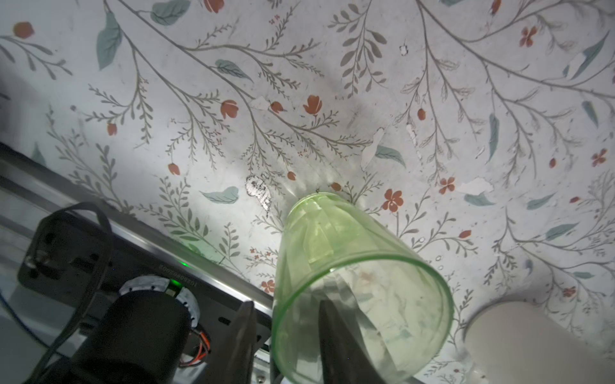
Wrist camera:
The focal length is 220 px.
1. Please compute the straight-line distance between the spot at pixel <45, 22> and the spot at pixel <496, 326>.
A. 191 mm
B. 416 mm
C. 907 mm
B
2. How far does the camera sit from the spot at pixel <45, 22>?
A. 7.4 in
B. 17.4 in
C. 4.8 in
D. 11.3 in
C
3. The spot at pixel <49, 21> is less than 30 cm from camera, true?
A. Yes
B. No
A
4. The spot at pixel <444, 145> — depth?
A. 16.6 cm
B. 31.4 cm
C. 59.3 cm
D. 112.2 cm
A
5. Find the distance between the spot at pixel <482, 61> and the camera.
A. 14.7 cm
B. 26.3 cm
A
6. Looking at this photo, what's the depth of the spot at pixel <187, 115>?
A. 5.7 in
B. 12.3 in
A
